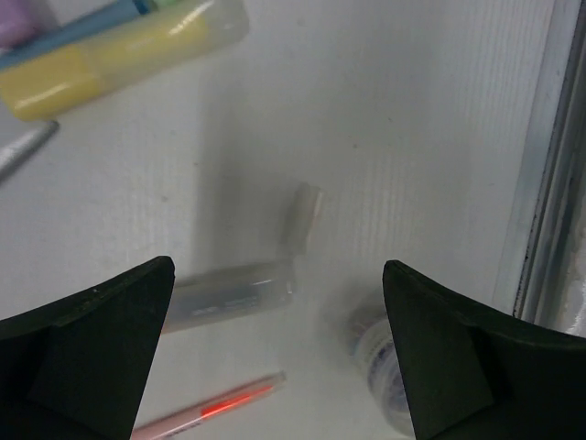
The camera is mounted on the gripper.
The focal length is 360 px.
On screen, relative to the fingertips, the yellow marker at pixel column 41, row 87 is higher.
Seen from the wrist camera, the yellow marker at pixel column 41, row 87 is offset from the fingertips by 10.8 centimetres to the left.
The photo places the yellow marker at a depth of 16.2 centimetres.
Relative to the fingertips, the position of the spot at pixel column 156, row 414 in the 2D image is lower.
